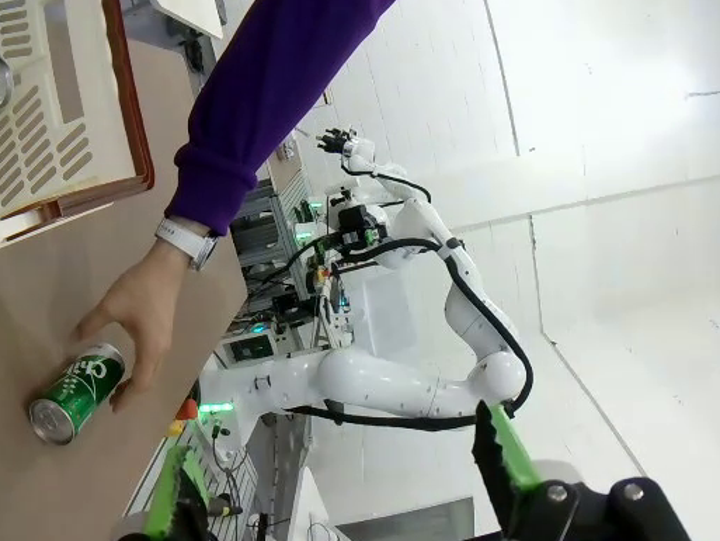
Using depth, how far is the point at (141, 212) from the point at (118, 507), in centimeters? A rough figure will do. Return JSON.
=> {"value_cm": 44}
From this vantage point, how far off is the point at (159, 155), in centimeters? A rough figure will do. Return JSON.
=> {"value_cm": 84}
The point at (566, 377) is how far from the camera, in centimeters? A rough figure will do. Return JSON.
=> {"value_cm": 415}
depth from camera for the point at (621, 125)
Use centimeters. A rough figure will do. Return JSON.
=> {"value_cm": 417}
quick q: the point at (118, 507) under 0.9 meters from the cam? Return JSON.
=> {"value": true}
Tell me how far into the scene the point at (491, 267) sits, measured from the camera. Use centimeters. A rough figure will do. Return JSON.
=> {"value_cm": 475}
